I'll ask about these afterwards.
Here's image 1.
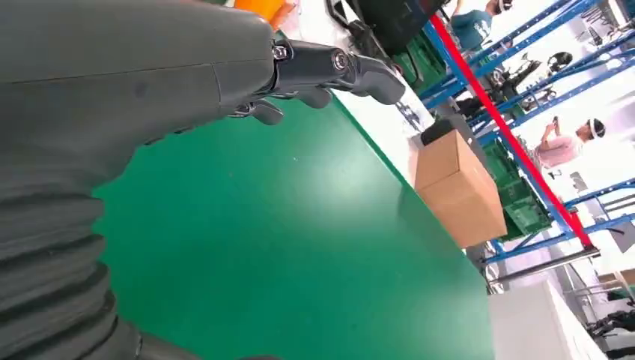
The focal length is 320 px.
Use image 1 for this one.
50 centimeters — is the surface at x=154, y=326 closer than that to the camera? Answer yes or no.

yes

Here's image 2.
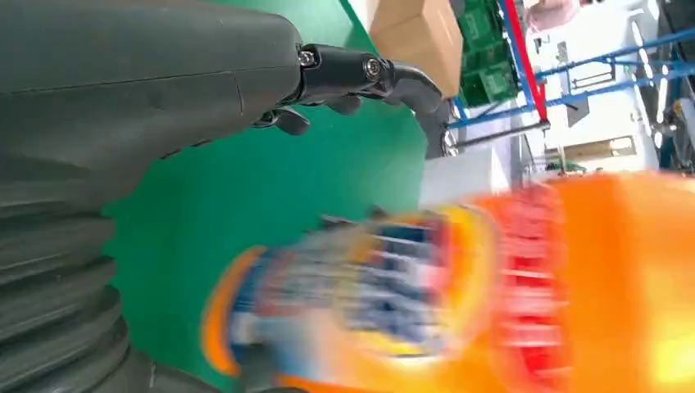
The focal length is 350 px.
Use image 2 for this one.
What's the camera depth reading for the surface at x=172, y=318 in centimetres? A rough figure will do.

31

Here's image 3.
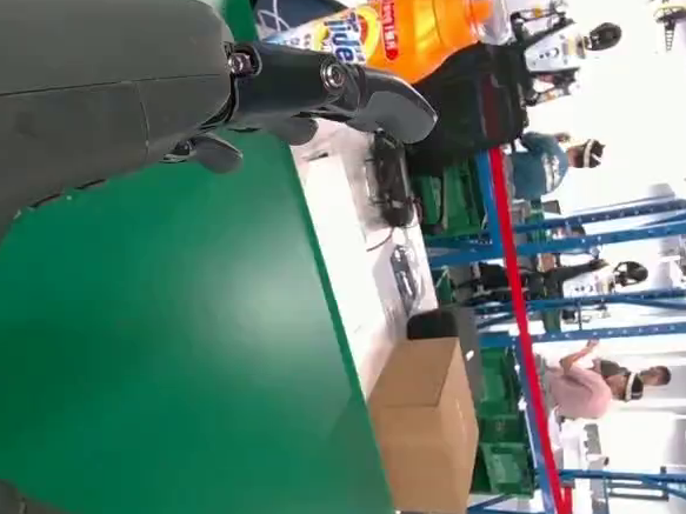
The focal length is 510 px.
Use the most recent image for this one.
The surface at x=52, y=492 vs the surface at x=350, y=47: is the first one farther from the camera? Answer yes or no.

no

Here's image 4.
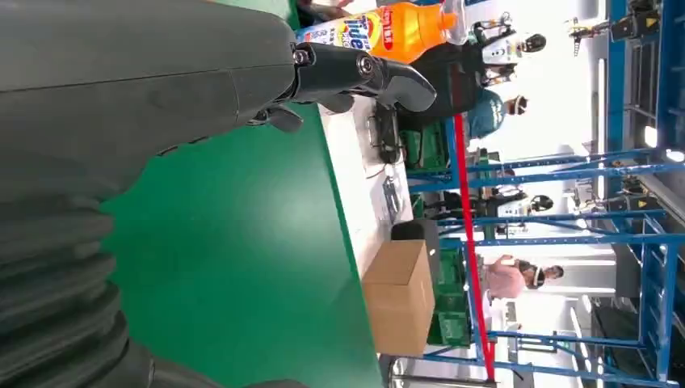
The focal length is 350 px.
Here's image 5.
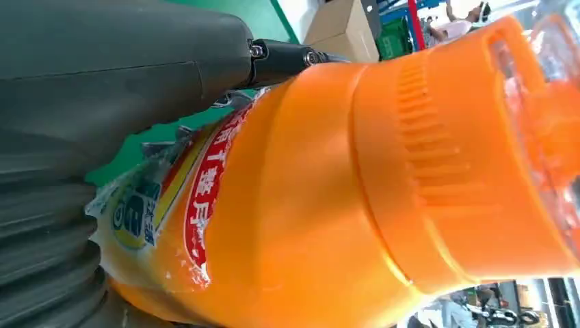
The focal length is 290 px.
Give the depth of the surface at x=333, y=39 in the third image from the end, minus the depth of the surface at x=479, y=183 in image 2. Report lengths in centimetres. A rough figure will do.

-95

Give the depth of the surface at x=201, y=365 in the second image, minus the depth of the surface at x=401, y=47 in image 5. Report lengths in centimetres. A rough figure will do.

-219

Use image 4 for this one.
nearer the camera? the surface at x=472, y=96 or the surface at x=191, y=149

surface at x=191, y=149

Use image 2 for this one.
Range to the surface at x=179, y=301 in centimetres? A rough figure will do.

32

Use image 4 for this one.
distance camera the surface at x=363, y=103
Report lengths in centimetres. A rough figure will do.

88

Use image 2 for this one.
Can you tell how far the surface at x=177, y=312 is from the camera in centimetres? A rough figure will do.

31

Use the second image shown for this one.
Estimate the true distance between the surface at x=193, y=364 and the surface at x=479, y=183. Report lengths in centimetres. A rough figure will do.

138

